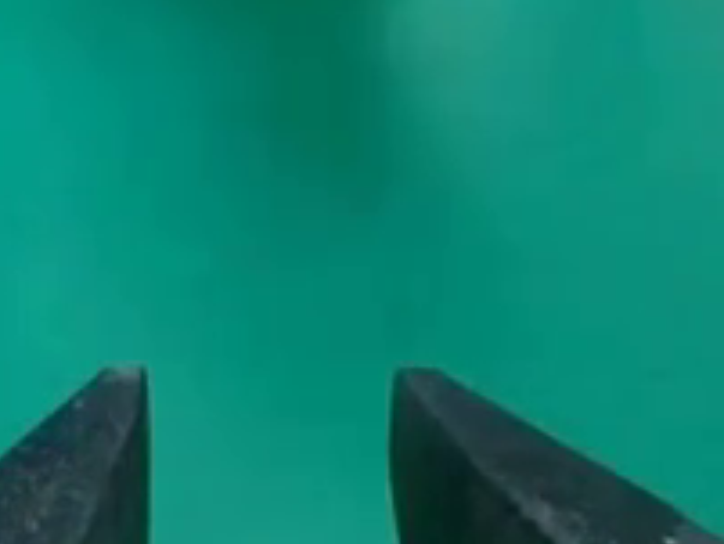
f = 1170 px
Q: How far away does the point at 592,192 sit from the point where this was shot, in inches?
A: Approximately 14.6 inches.
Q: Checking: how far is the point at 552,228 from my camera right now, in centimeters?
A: Approximately 36.1 centimeters.
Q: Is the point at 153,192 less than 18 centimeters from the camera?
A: No.
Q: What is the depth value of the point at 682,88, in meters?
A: Approximately 0.400 meters.
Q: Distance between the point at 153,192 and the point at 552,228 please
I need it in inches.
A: Approximately 4.8 inches.
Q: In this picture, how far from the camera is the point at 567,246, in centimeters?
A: Approximately 35.8 centimeters.
